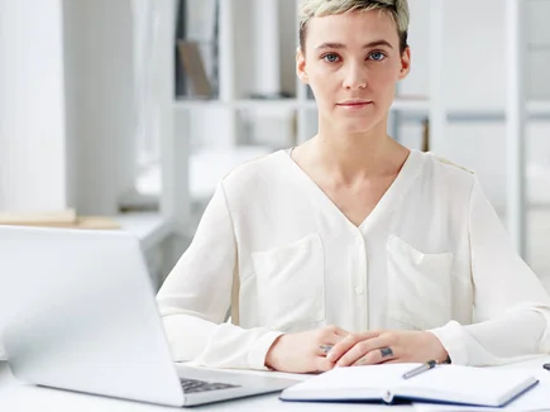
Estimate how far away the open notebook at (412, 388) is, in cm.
197.4
